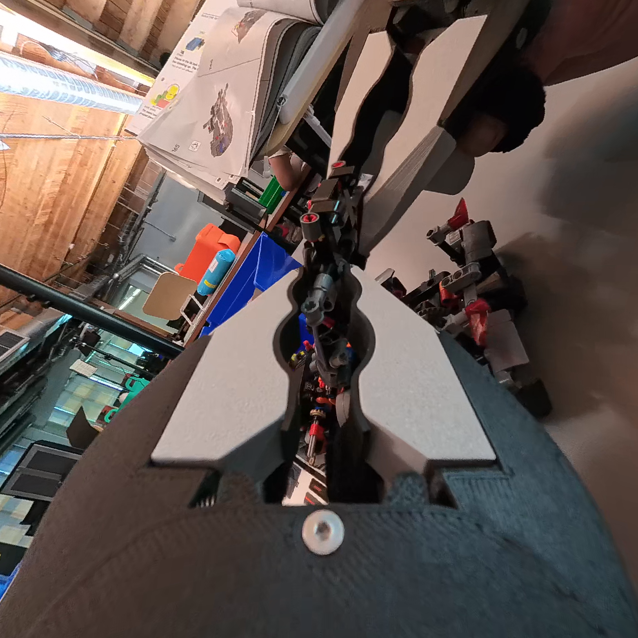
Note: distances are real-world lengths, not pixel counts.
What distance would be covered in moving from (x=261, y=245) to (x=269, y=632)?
0.491 meters

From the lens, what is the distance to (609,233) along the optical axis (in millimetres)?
156

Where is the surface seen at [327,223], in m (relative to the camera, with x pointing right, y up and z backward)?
(0.004, 0.040, -0.136)

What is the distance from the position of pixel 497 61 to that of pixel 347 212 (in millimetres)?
77

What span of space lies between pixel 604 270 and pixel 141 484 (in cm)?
19.6

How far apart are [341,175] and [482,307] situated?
3.46 inches

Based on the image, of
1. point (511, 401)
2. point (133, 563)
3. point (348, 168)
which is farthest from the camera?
point (348, 168)

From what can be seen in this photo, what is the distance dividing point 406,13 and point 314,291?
13.8 cm

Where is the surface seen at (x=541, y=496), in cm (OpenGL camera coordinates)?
(3.9, -3.1, -5.8)

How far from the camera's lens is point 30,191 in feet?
13.778

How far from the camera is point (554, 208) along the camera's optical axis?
0.631 ft

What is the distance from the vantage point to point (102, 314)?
0.952m

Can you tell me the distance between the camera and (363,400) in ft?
0.247

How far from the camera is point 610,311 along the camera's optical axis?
0.140m

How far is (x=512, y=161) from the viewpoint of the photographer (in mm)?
246

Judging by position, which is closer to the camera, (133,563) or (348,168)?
(133,563)

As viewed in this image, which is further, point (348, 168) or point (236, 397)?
point (348, 168)

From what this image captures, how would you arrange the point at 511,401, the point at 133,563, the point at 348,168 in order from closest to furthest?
the point at 133,563, the point at 511,401, the point at 348,168

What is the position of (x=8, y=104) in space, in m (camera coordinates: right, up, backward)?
(-3.206, 2.232, -3.379)

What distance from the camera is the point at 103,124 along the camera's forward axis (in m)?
4.817

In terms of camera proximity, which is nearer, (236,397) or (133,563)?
(133,563)

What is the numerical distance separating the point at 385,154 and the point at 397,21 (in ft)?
0.218

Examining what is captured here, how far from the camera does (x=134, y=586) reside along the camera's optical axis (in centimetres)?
4.6
